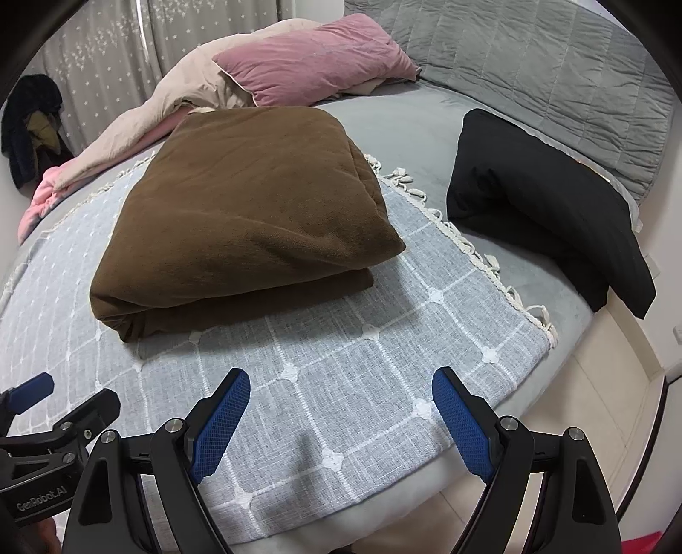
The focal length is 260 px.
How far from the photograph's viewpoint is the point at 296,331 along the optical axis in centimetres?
17.4

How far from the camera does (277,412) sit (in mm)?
142

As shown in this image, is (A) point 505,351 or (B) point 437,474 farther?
(A) point 505,351

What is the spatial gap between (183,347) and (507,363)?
0.765 ft

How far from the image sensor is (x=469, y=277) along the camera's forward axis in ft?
0.674

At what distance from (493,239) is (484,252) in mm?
31

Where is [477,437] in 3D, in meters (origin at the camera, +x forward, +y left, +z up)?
(0.068, -0.043, -0.045)

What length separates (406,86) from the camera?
62.7cm

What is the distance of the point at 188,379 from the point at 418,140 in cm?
44.1

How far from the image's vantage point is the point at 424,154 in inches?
13.07

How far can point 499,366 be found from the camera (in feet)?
0.523

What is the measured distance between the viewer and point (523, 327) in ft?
0.582

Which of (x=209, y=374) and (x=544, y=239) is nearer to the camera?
(x=209, y=374)

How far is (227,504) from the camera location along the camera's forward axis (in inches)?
4.10

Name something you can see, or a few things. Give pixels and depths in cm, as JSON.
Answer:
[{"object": "folded black garment", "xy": [546, 205], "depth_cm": 18.8}, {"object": "pink pillow", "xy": [316, 73], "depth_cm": 46.1}]

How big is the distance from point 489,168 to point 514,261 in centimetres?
9.6

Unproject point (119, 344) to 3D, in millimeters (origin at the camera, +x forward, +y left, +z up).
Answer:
(153, 179, -39)

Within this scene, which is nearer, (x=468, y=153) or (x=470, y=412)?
(x=470, y=412)
